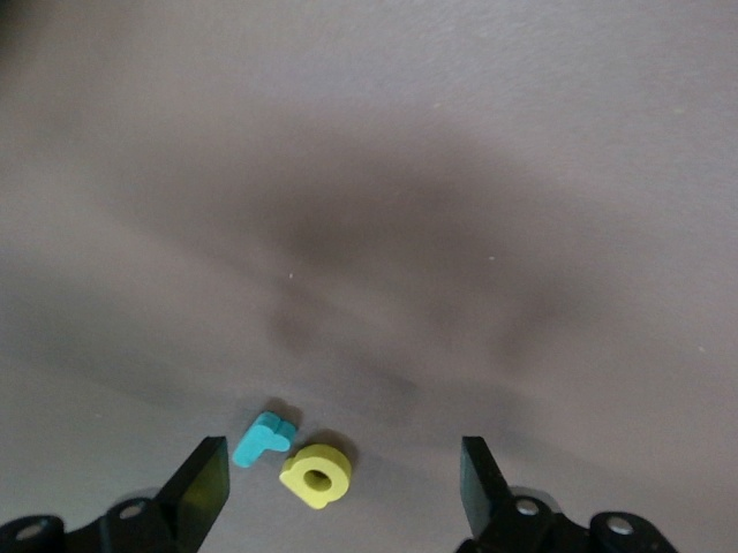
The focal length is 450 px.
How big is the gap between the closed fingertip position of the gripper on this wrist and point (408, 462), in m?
0.029

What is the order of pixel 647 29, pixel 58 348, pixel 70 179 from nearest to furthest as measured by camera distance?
pixel 647 29, pixel 70 179, pixel 58 348

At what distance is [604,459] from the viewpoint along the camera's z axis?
0.167m

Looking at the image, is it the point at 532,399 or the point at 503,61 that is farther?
the point at 532,399

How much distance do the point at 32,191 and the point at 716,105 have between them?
209mm

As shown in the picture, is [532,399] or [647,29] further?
[532,399]

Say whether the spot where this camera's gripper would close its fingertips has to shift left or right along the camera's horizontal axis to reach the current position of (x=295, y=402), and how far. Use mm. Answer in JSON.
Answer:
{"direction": "left", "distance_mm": 19}

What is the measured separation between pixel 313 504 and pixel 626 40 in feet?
0.625

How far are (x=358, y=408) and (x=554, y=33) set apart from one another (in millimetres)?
136

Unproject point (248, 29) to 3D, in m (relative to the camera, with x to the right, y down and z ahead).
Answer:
(-0.035, -0.070, 0.123)

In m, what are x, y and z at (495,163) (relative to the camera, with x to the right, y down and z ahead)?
(0.036, -0.035, 0.131)

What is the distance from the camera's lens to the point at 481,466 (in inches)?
5.08

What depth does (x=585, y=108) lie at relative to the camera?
0.404 feet

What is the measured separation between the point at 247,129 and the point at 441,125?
0.189 ft

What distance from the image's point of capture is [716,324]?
14.3 centimetres

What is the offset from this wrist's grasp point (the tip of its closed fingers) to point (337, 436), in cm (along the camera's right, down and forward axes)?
(-0.3, -0.2, 1.0)

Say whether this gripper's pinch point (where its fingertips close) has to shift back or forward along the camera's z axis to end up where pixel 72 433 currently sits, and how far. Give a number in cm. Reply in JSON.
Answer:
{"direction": "forward", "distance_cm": 2.2}

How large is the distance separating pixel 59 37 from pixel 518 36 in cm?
13.0

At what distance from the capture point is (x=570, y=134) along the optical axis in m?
0.126

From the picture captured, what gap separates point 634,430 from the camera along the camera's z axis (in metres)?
0.161

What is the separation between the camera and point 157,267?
15.4 centimetres

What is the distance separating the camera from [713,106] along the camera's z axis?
12.0cm

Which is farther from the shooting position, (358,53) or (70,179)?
(70,179)

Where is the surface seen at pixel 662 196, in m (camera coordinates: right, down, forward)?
(0.085, -0.025, 0.130)

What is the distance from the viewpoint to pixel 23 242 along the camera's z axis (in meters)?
0.155

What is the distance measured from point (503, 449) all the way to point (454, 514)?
39mm

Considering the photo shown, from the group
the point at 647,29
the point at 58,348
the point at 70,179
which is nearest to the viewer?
the point at 647,29
